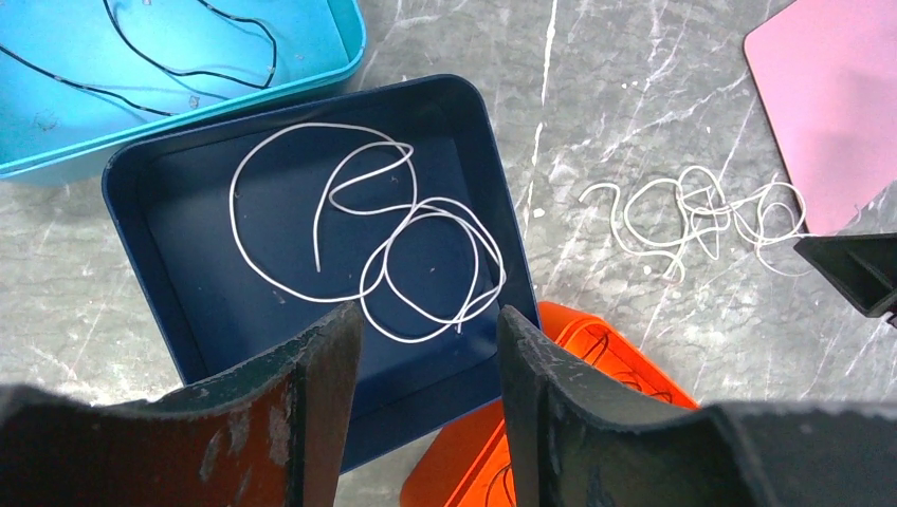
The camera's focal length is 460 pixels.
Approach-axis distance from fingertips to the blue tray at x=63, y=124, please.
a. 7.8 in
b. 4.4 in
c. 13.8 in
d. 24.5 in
b
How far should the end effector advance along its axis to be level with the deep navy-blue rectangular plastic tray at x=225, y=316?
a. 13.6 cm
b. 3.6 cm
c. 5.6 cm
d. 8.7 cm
c
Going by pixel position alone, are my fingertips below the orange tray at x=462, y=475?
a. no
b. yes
a
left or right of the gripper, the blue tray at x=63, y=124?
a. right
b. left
b
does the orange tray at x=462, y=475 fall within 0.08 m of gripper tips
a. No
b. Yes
a
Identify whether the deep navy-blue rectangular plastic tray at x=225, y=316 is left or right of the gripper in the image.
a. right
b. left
b
